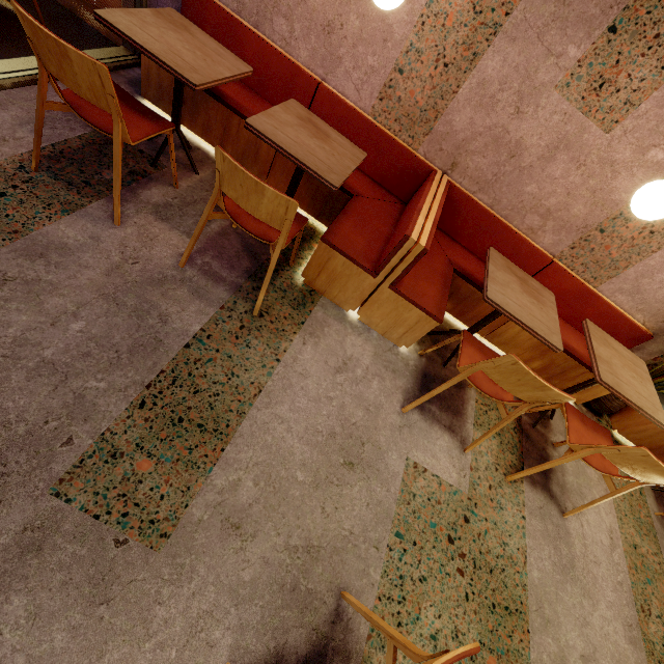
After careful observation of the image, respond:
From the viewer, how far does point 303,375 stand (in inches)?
82.4

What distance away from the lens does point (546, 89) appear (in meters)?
2.23

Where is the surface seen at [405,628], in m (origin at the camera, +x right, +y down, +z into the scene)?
(0.35, 1.43, 1.61)

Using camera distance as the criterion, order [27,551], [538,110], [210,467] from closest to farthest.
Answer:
1. [27,551]
2. [210,467]
3. [538,110]

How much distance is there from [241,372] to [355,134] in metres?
2.16

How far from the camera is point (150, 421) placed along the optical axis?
158 centimetres

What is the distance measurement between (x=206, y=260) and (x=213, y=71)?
113cm

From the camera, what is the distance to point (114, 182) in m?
1.88

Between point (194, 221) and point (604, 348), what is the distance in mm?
3127

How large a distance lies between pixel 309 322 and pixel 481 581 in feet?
6.13

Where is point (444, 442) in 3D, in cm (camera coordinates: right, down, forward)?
(79, 77, 232)

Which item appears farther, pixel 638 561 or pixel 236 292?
pixel 638 561

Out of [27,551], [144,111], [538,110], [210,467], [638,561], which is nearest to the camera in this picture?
[27,551]

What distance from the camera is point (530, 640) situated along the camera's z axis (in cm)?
186

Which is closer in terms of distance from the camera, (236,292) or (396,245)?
(396,245)

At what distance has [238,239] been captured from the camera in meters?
2.45

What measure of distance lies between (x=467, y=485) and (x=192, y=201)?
277 centimetres

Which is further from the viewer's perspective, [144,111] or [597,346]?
[597,346]

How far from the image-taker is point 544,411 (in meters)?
2.83

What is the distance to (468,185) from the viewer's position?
2.78 meters

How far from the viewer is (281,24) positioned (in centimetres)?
250

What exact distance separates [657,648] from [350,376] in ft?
8.98

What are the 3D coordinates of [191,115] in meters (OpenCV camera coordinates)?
(-1.14, -1.76, 2.70)
